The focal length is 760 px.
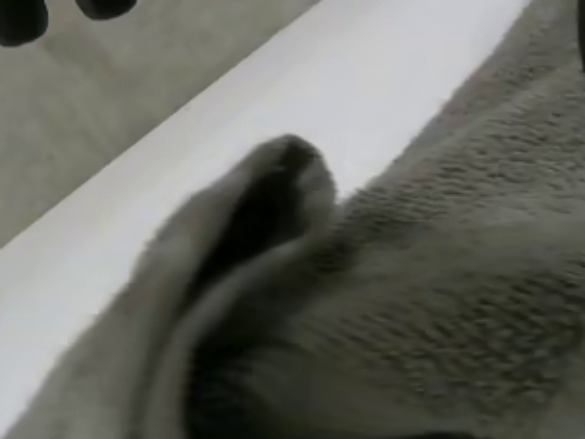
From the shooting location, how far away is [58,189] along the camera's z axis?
69.5 centimetres

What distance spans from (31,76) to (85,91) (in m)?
0.05

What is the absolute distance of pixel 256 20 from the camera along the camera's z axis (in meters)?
0.77

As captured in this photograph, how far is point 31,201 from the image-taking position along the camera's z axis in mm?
685

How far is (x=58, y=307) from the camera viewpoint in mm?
478

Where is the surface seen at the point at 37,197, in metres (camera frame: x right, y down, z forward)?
(-0.229, -0.020, 0.686)

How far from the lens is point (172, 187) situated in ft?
1.77

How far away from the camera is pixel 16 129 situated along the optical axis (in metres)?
0.67

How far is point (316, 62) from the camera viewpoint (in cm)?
59.9

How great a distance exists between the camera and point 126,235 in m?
0.51

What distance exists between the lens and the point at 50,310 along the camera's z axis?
48.1cm

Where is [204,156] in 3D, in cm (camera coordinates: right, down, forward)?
(-6.3, -4.6, 55.2)

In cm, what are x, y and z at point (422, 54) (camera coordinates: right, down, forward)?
(8.3, -10.5, 47.5)

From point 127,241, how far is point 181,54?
0.965 feet
